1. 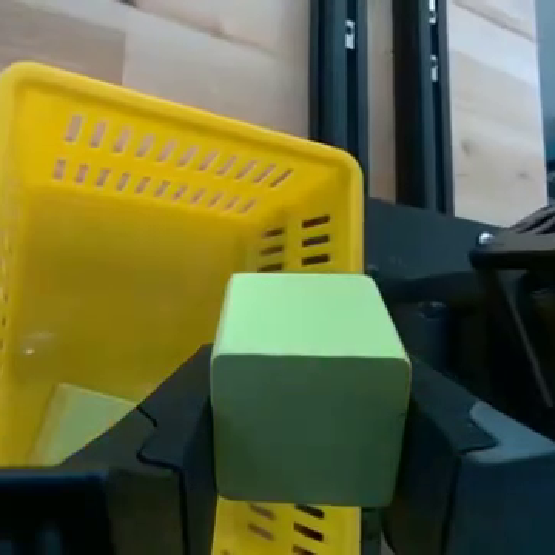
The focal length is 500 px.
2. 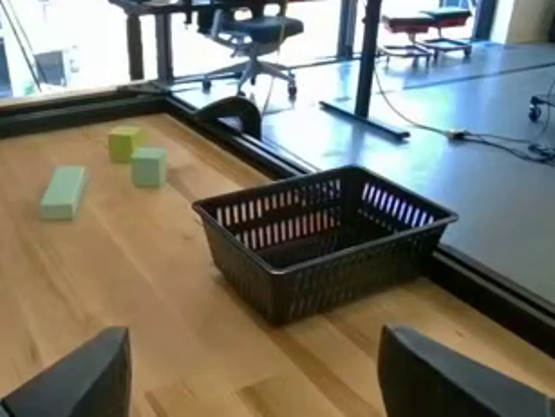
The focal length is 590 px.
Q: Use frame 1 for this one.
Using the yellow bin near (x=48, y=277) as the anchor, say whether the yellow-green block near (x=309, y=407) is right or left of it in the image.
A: Right.
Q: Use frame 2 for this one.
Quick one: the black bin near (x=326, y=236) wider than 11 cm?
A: Yes.
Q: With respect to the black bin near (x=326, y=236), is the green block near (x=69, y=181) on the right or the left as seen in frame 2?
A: Left.
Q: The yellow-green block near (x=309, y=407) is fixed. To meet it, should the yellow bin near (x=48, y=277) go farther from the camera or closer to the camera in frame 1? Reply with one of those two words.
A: Closer.
